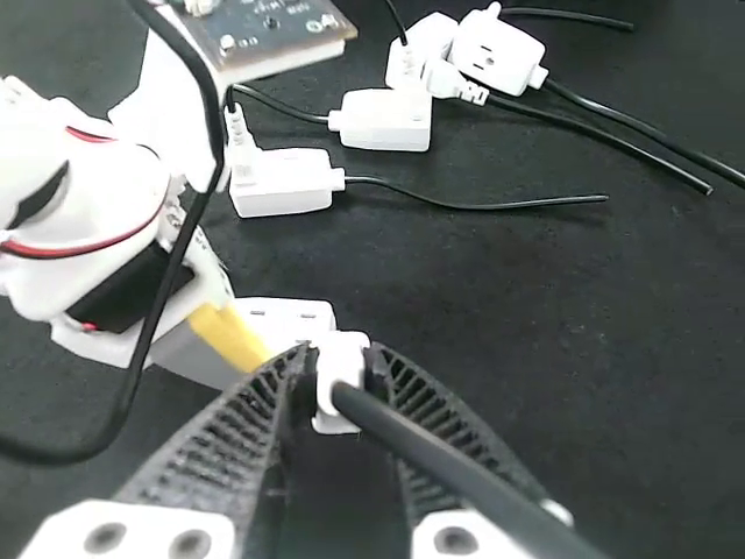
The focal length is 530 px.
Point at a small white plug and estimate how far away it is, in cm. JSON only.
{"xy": [376, 119], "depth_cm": 27.6}
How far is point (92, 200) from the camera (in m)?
0.138
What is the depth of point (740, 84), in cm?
29.5
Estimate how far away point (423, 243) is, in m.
0.255
